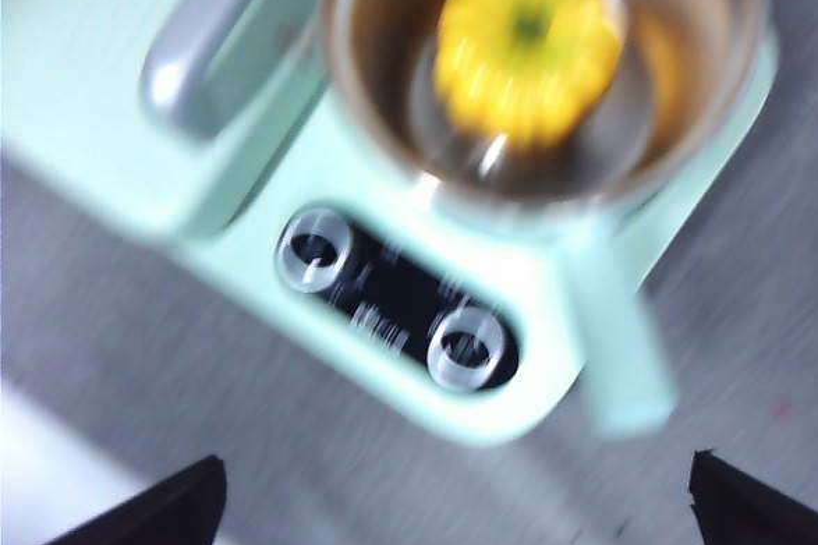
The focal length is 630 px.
Prompt: How far is the pumpkin at x=528, y=57 laterally from where the fingertips are? Report lengths in centimeters.
Response: Right 2.8 cm.

Prompt: In the direction the fingers point, how far is the pumpkin at x=528, y=57 ahead of the jaws? Report lengths in centimeters.
Response: 17.2 cm.

